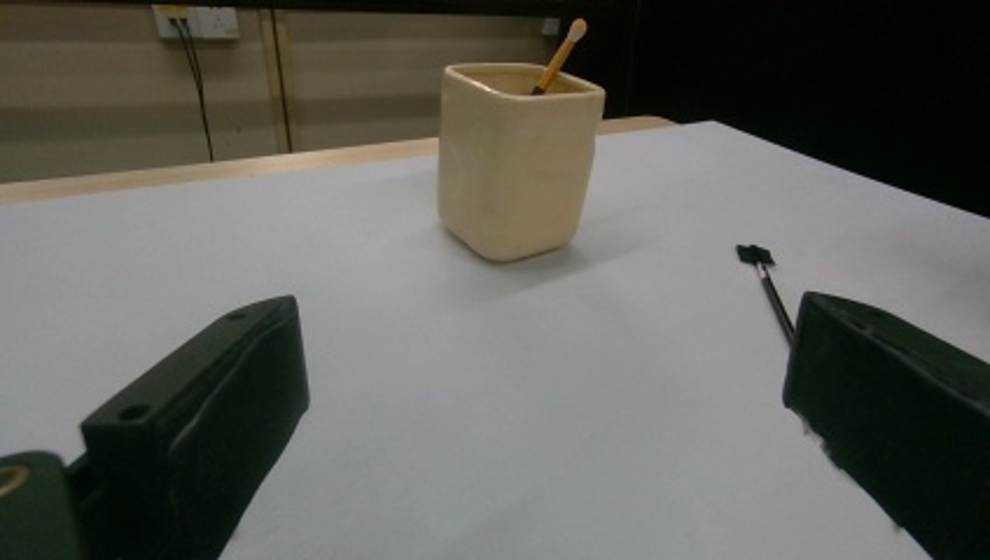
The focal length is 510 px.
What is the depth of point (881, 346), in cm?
6.8
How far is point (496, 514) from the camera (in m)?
0.19
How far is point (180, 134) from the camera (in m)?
1.26
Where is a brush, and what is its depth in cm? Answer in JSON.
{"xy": [769, 290], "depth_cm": 34.1}
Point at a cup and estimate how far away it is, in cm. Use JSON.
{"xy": [514, 157], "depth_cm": 28.8}
